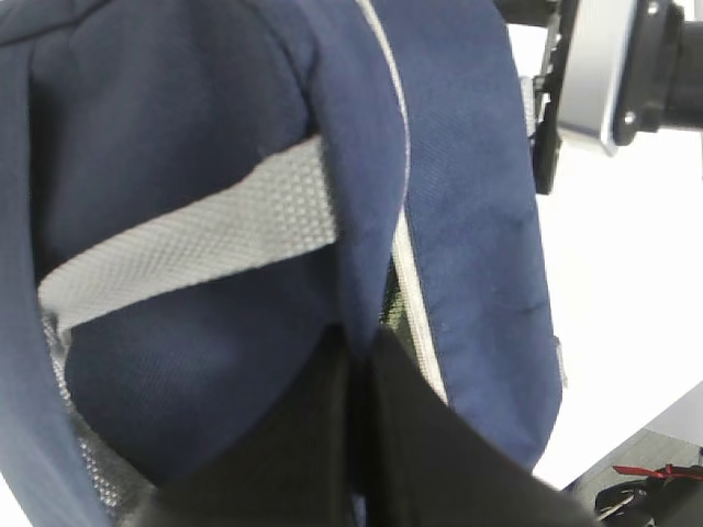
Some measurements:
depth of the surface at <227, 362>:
126 millimetres
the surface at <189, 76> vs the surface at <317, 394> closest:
The surface at <317, 394>
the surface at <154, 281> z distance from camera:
117 millimetres
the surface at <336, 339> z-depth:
109 millimetres
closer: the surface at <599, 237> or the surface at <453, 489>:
The surface at <453, 489>
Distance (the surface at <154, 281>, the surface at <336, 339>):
42 millimetres
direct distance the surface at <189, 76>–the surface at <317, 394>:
71 millimetres
